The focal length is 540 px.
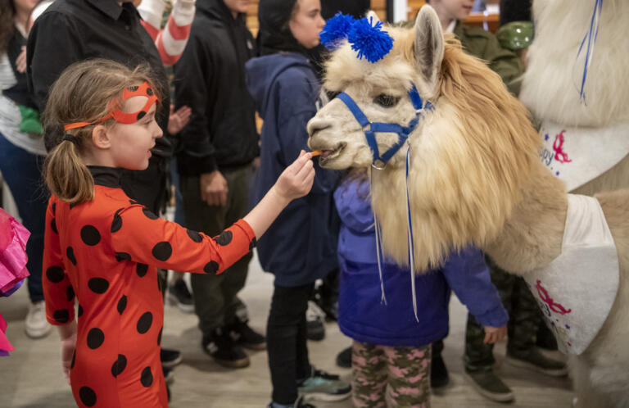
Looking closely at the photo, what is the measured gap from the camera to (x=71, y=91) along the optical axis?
140cm

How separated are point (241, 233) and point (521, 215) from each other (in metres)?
0.80

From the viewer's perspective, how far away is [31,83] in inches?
82.4

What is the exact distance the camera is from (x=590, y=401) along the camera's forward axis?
1725 mm

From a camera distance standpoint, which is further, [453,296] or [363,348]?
[453,296]

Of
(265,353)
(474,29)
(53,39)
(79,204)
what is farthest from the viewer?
(265,353)

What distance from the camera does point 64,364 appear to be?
63.6 inches

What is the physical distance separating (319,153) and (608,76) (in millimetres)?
1003

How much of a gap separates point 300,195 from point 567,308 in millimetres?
855

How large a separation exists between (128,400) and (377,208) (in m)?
0.85

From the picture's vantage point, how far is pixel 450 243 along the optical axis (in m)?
1.46

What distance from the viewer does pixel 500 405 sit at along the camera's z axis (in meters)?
2.47

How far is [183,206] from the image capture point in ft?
10.2

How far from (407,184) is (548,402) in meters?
1.67

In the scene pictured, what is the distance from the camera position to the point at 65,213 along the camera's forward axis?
1418 millimetres

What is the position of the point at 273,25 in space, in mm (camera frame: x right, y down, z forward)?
(-165, -727, 2188)

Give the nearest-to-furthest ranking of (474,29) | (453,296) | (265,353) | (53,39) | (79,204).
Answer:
1. (79,204)
2. (53,39)
3. (474,29)
4. (265,353)
5. (453,296)

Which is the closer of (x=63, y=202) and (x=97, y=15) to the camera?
(x=63, y=202)

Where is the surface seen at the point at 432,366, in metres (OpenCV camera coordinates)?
(0.58, 0.80, 2.62)

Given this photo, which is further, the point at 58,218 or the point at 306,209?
the point at 306,209

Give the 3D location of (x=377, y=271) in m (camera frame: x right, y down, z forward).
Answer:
(0.22, 0.24, 1.88)

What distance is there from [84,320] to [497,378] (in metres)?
1.94

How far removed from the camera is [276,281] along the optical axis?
7.30 ft
